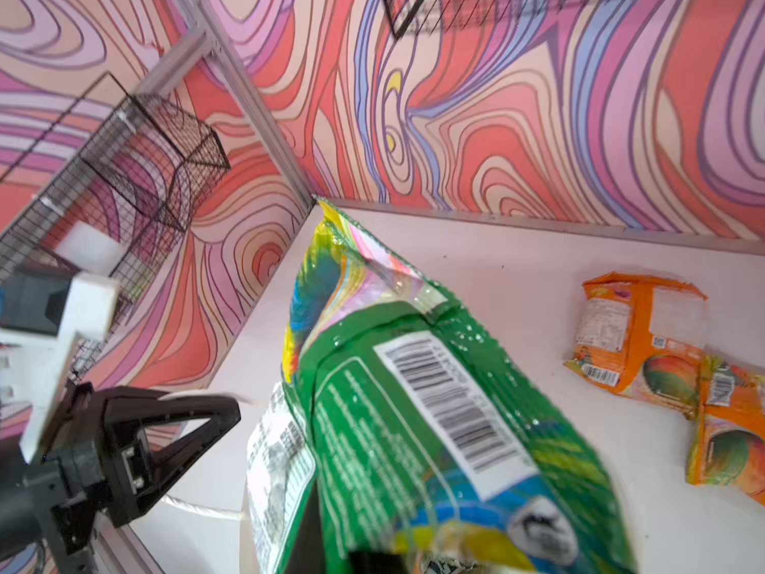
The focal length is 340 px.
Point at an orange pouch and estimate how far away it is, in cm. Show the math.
Location: (643, 322)
Edge pixels: (628, 396), (655, 277)
Apparent span = sqrt((655 - 628)**2 + (396 - 277)**2) = 122 px
Actual span ~ 14.4 cm
Distance from the camera = focal length * actual span / apparent span = 340 * 14.4 / 122 = 40.1 cm
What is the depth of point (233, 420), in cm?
24.0
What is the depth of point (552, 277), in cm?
51.6
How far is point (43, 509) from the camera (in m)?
0.162
